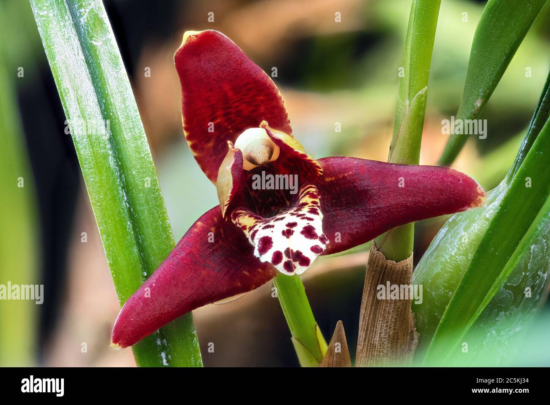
- width of the dried brown sheath at column 386, row 315 in scene: 0.3 in
- the dark red petal at column 384, row 198 depth from viewpoint: 2.8 in
- the green stem at column 300, row 320 to the dried brown sheath at column 386, row 315 dist: 0.5 in
